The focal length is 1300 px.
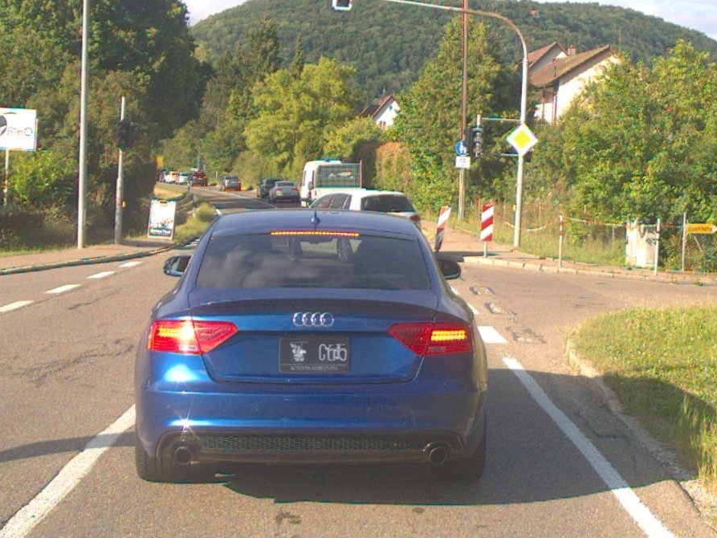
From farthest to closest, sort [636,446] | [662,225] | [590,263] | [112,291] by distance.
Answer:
1. [590,263]
2. [662,225]
3. [112,291]
4. [636,446]

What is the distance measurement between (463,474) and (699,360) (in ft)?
18.4

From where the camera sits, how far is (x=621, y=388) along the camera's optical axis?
32.3 feet

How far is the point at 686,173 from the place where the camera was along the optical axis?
28713mm

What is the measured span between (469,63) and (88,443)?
157 ft

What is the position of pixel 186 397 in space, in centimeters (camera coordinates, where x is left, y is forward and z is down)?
(79, 604, 56)

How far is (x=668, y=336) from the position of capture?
13.0 m

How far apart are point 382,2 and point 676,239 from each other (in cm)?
928

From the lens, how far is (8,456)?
24.9ft

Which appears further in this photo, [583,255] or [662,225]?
[583,255]

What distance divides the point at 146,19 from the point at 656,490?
2867 inches

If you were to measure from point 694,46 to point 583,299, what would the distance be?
12437 mm

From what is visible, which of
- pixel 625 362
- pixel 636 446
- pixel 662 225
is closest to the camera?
pixel 636 446

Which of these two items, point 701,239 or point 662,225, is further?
point 701,239

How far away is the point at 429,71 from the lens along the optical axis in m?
55.8

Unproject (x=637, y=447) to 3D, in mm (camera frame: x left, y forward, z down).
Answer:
(-1694, 7885, 1032)

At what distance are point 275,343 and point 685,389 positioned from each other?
469cm

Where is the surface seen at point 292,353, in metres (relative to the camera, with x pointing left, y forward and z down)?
(0.30, 6.07, 0.37)

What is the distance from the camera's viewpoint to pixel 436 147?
54722mm

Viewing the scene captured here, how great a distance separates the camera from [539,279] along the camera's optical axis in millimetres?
24052

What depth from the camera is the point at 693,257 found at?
94.3 feet

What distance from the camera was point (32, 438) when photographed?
26.8 ft

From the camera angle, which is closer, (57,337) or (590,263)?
(57,337)
